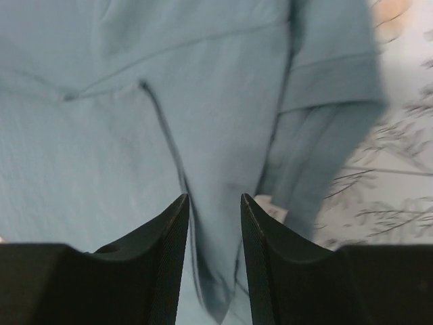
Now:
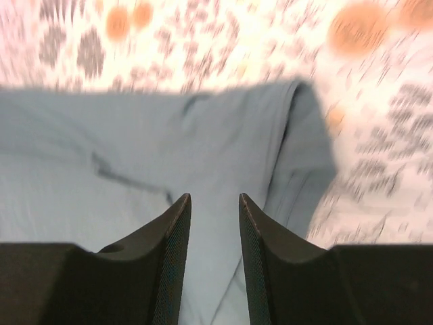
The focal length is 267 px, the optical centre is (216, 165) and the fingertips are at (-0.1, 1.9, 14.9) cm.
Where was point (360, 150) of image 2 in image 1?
[430, 66]
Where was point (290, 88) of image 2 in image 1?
out of view
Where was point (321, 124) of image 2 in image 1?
[364, 16]
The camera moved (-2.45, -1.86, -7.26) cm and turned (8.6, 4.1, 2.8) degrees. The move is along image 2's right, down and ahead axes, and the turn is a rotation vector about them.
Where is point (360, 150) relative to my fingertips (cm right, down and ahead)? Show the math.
Same point in image 1: (430, 66)
Lens distortion: small
Without the rotation = (430, 66) rotated by (-8.6, -4.1, -2.8) degrees = (388, 104)
Shift in y = 104 - 150 = -46 px
Pixels from centre = 104 - 165 = -61 px
Depth = (focal length · move down - pixels from centre · move ahead) / shift = (267 · (-1.86) - (-61) · (-7.26)) / (-46) = (-496.62 - 442.86) / (-46) = -939.48 / (-46) = 20.4 cm
Right of the camera = (x - centre x) · depth / focal length = (360 - 216) · 20.4 / 267 = 11.0 cm
Down from the camera = (y - centre y) · depth / focal length = (150 - 165) · 20.4 / 267 = -1.1 cm
From the fingertips = (right, down, depth) - fingertips = (11.0, -1.1, 20.4) - (-0.1, 1.9, 14.9) = (11.1, -3.0, 5.5) cm
If I closed now, would that point be between the fingertips? no
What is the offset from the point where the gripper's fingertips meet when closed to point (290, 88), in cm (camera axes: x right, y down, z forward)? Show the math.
Same point in image 1: out of view, so can't triangulate
Estimated depth ≈ 22.5 cm
Right of the camera = (x - centre x) · depth / focal length = (290 - 216) · 22.5 / 267 = 6.2 cm
Down from the camera = (y - centre y) · depth / focal length = (88 - 165) · 22.5 / 267 = -6.5 cm
From the fingertips = (right, down, depth) - fingertips = (6.2, -6.5, 22.5) - (-0.1, 1.9, 14.9) = (6.3, -8.4, 7.6) cm
If I closed now, would that point be between the fingertips? no
